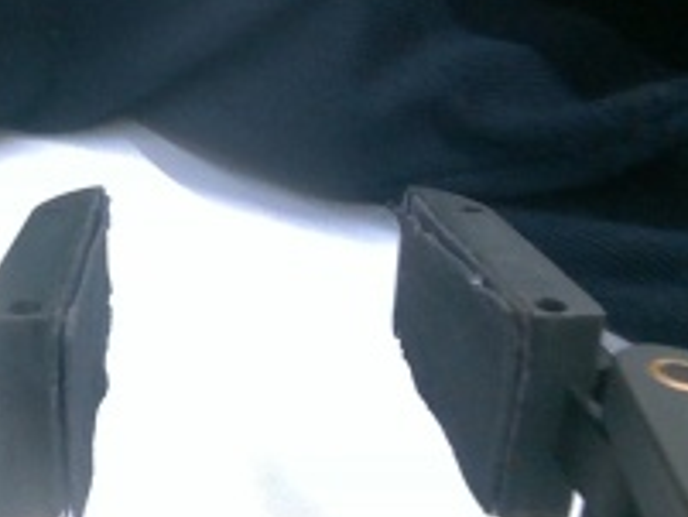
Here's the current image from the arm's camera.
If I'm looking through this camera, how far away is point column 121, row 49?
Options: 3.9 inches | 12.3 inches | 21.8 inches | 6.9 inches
6.9 inches
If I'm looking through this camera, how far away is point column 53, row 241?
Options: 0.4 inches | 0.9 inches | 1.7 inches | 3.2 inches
3.2 inches
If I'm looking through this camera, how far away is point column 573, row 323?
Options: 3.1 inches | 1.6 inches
3.1 inches
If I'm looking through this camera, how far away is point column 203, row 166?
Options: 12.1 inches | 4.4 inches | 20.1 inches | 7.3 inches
7.3 inches
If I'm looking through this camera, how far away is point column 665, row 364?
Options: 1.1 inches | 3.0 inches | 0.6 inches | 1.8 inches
3.0 inches
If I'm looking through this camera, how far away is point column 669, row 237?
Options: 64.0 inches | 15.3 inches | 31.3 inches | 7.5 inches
7.5 inches
